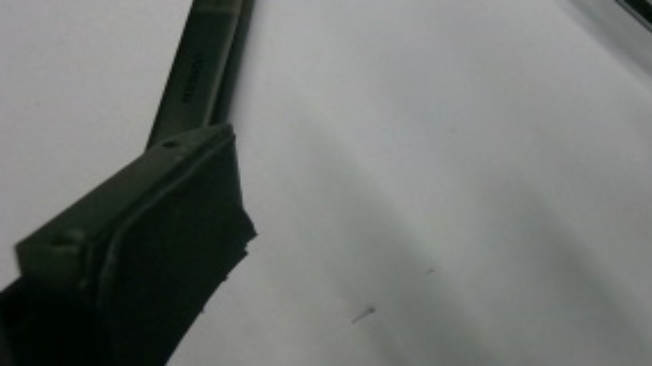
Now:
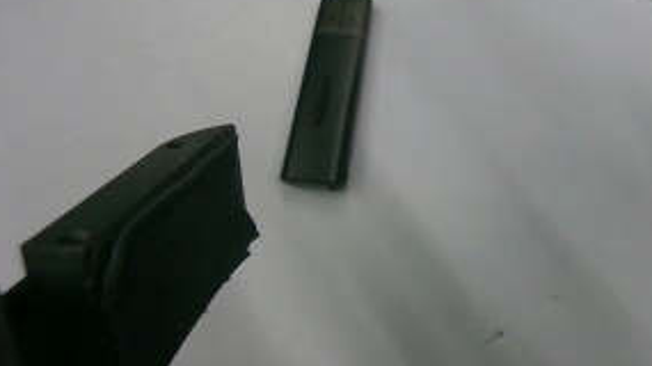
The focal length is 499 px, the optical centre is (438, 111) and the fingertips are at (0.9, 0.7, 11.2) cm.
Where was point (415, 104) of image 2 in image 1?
[295, 81]
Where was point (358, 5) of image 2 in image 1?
out of view
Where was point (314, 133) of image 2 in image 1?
[181, 110]
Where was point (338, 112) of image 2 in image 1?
[209, 89]
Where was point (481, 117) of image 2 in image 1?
[363, 94]
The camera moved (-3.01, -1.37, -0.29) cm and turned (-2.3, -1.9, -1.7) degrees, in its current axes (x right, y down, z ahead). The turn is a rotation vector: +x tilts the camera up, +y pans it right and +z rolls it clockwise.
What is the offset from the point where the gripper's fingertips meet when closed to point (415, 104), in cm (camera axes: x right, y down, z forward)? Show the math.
In image 1: (295, 81)
Lens distortion: small
With the camera's turn undone = (295, 81) rotated by (2.3, 1.9, 1.7) degrees = (314, 57)
Disparity in x = 314 - 415 = -101 px
Pixels from centre = 314 - 438 = -124 px
Depth = (focal length × move right - pixels from centre × move ahead) / disparity = (499 × (-3.01) - (-124) × (-0.29)) / (-101) = (-1501.99 - 35.96) / (-101) = -1537.95 / (-101) = 15.2 cm
Right of the camera = (x - centre x) × depth / focal length = (415 - 438) × 15.2 / 499 = -0.7 cm
Down from the camera = (y - centre y) × depth / focal length = (104 - 111) × 15.2 / 499 = -0.2 cm
Offset = (right, down, depth) - fingertips = (-0.7, -0.2, 15.2) - (0.9, 0.7, 11.2) = (-1.6, -0.9, 4.0) cm
Would closing now pinch that exact spot? no
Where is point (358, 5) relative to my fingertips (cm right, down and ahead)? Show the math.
In image 1: out of view, so can't triangulate
Depth by eye ≈ 15.4 cm
Right of the camera = (x - centre x) × depth / focal length = (358 - 438) × 15.4 / 499 = -2.5 cm
Down from the camera = (y - centre y) × depth / focal length = (5 - 111) × 15.4 / 499 = -3.3 cm
Offset = (right, down, depth) - fingertips = (-2.5, -3.3, 15.4) - (0.9, 0.7, 11.2) = (-3.4, -4.0, 4.2) cm
Would closing now pinch that exact spot? no
